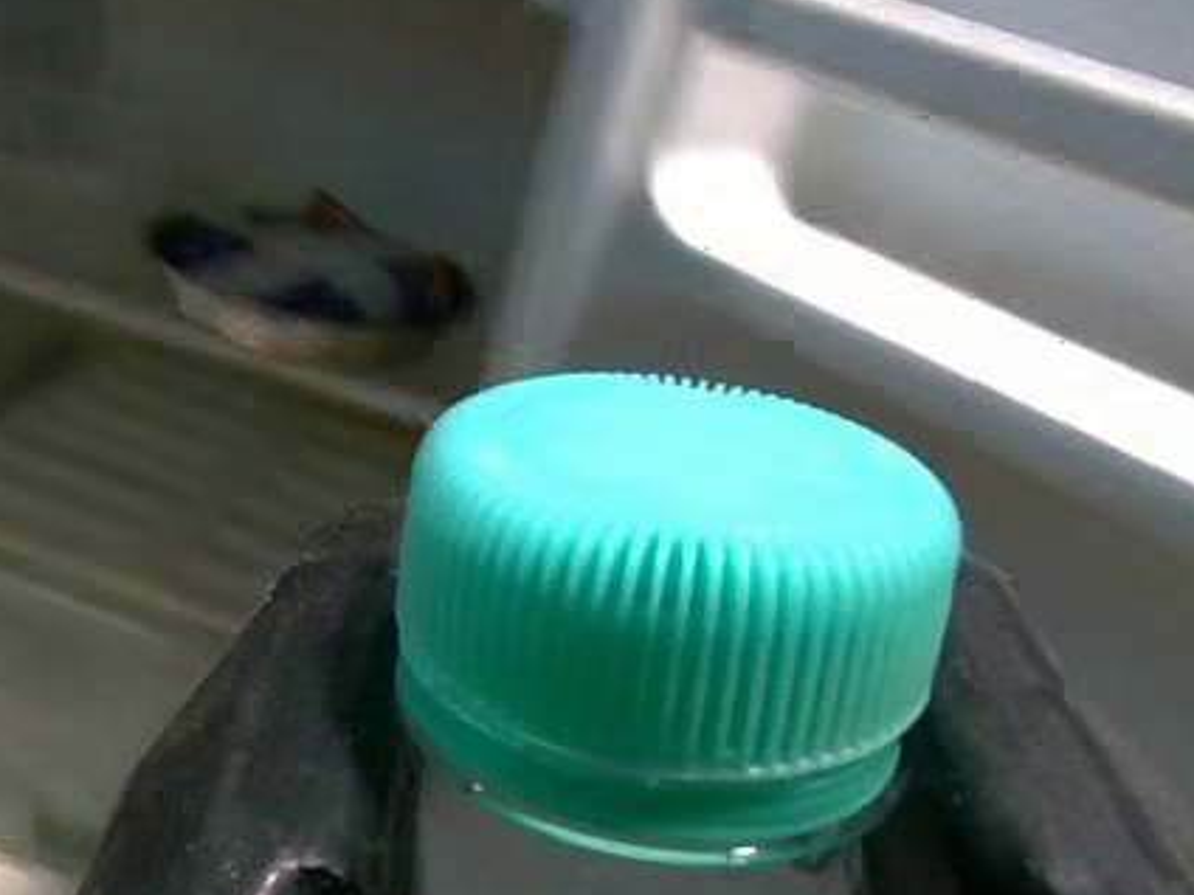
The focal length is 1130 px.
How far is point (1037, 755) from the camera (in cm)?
6.2
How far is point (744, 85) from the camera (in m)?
0.214
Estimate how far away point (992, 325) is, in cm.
19.0
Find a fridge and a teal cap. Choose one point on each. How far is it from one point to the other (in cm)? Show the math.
Fridge: pixel (989, 130), depth ≈ 18.6 cm
Teal cap: pixel (677, 586), depth ≈ 5.7 cm
Difference in the image plane ≈ 9.4 cm
Depth difference = 18.6 - 5.7 = 12.9 cm
Total distance = sqrt(difference in the image plane^2 + depth difference^2) = sqrt(9.4^2 + 12.9^2) = 16.0 cm
